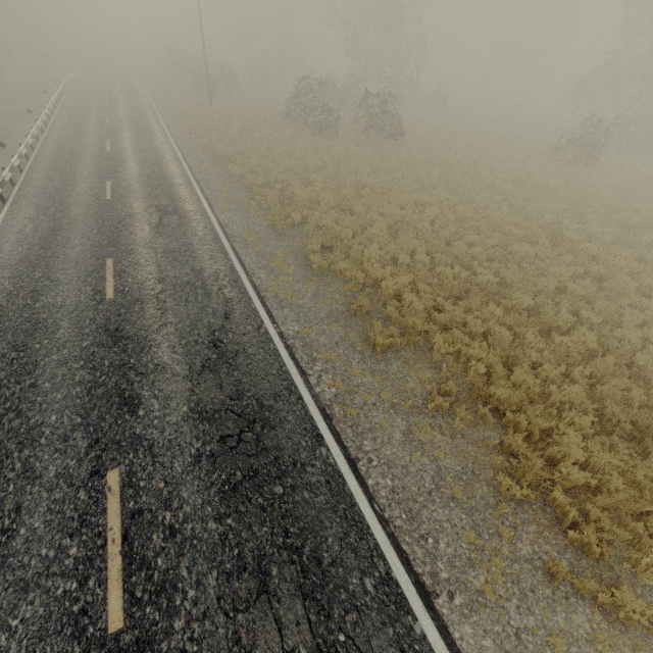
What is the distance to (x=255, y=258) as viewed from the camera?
11312 millimetres

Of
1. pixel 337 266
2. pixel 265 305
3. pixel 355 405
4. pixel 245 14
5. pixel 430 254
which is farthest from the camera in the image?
pixel 245 14

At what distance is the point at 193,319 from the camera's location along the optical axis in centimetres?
848

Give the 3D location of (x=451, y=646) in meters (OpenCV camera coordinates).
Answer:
(1.64, 4.19, 4.28)

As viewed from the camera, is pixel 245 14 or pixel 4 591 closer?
pixel 4 591

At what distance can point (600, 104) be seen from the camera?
27.9 m

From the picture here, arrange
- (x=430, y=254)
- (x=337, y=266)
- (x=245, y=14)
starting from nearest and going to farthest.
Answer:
(x=337, y=266) → (x=430, y=254) → (x=245, y=14)

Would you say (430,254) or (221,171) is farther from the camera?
(221,171)

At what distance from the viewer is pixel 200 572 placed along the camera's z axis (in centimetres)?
458

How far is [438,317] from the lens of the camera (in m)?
9.41

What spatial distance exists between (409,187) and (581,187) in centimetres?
999

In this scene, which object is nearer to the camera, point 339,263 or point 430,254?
point 339,263

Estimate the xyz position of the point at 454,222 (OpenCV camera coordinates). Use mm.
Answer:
(5295, -4282, 13500)

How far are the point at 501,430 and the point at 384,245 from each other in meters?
7.58

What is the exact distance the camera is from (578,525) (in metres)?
5.41

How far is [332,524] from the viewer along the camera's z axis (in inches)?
204

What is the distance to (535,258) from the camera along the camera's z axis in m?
12.3

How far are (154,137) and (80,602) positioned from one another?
2479cm

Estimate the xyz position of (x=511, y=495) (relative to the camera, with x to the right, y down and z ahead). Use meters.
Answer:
(3.23, 2.94, 5.69)
